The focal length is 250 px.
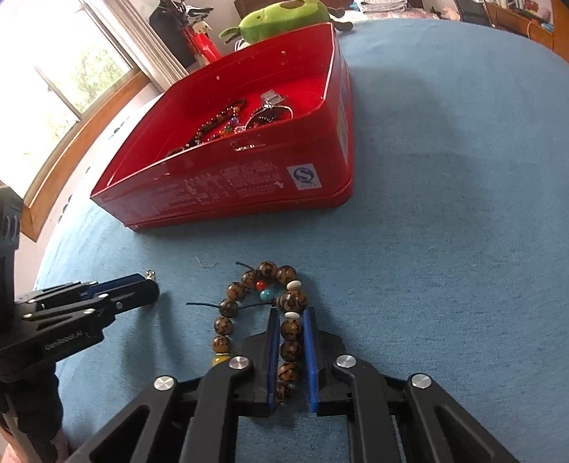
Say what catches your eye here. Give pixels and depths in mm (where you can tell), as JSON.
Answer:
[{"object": "window", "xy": [32, 79]}, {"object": "green plush toy", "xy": [282, 15]}, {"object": "bracelet", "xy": [237, 291]}, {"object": "red tin", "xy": [218, 188], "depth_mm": 156}]

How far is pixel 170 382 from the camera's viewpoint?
6.0cm

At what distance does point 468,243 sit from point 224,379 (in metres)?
0.136

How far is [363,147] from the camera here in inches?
6.80

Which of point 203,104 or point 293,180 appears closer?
point 293,180

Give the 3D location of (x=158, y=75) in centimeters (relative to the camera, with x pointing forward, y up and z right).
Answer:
(147.2, 126.1, -100.1)

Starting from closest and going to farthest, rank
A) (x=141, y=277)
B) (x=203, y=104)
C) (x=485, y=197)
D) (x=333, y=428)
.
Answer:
(x=333, y=428) → (x=485, y=197) → (x=141, y=277) → (x=203, y=104)

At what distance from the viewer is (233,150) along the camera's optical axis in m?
0.125

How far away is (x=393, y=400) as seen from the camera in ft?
0.188

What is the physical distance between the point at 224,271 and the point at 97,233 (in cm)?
28.0

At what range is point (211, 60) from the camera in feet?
5.886

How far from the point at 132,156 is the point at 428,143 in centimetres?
31.2

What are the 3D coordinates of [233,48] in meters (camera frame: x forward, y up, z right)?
(2.064, 1.979, -0.557)

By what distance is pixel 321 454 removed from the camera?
0.273 feet

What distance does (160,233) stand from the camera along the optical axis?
21.6 cm

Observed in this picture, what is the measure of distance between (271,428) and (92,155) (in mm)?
1743

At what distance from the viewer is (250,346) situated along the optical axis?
8.8 centimetres

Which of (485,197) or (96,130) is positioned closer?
(485,197)
